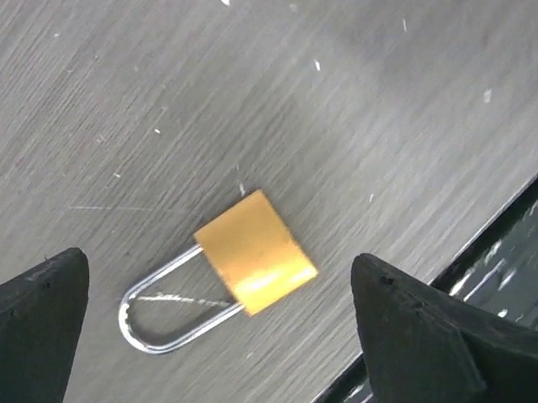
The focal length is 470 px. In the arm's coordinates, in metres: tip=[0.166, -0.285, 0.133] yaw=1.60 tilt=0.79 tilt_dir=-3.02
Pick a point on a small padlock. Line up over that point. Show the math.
Small padlock: at (258, 253)
Where the gripper would land: (239, 219)
Error right in the picture ≈ 0.009 m
Error up in the picture ≈ -0.018 m
Picture right, in the arm's axes = (cos(yaw), sin(yaw)) = (cos(1.60), sin(1.60)) = (-0.029, 1.000)
Picture up, in the arm's axes = (-sin(yaw), cos(yaw)) = (-1.000, -0.029)
Move = error right * picture right + error up * picture up = 0.009 * (-0.029, 1.000) + (-0.018) * (-1.000, -0.029) = (0.018, 0.010) m
New position = tip + move = (0.166, -0.285) + (0.018, 0.010) = (0.184, -0.275) m
Distance to move = sqrt(0.018^2 + 0.010^2) = 0.021 m
Lined up before moving (within 0.02 m)? 0.021 >= 0.02, so no
